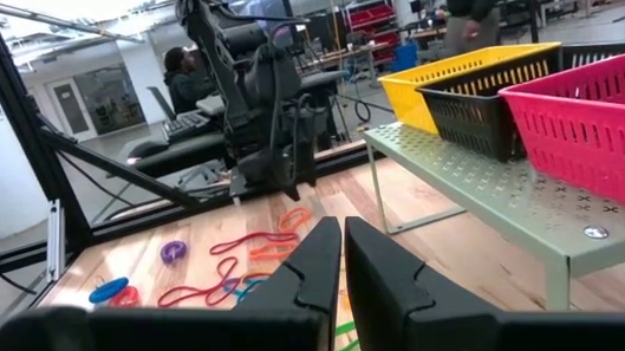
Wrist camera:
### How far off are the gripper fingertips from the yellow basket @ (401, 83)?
31.2 cm

